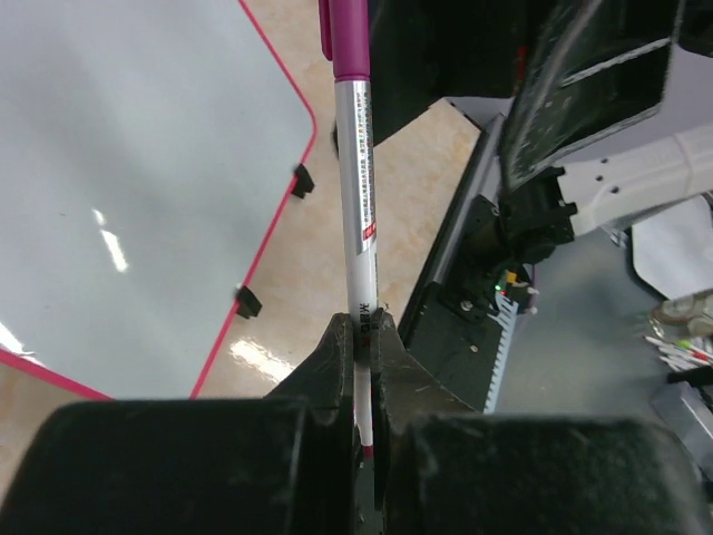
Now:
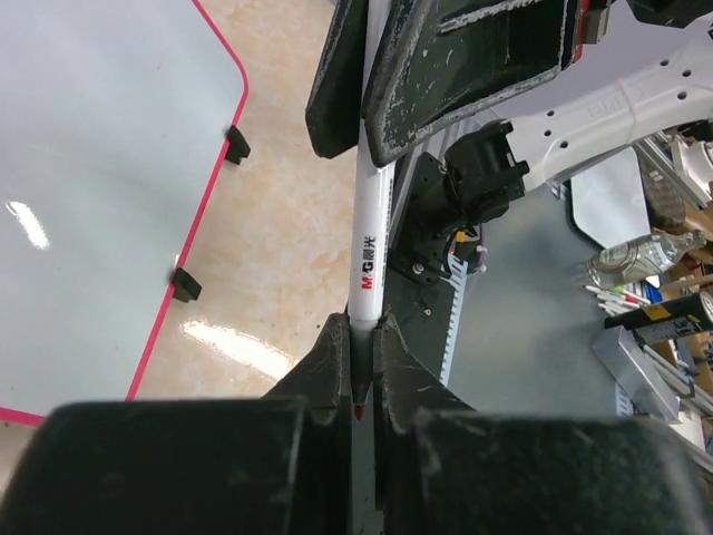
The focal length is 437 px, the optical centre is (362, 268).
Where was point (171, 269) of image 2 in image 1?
[236, 288]
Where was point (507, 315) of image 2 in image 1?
[557, 360]
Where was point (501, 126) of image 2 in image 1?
[554, 169]
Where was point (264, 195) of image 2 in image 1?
[324, 228]
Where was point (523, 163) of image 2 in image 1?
[572, 204]
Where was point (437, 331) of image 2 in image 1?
[482, 368]
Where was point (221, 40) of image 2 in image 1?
[296, 91]
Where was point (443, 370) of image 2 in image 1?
[487, 408]
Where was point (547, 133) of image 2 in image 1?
[599, 178]
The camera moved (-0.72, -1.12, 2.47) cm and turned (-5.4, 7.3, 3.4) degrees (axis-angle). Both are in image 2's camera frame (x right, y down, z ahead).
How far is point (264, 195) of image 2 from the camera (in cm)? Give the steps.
In image 1: (324, 228)
Lens distortion: small
With the camera's turn undone = (324, 228) rotated by (5.4, -7.3, -3.4) degrees = (262, 189)
Disparity in y = 189 - 195 = -6 px, too small to triangulate
Depth by eye: about 44.2 cm
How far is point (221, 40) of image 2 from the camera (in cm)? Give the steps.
In image 1: (296, 91)
Lens distortion: small
With the camera's turn undone = (296, 91) rotated by (5.4, -7.3, -3.4) degrees = (221, 41)
Disparity in y = 41 - 40 = 1 px, too small to triangulate
Depth by eye: about 40.5 cm
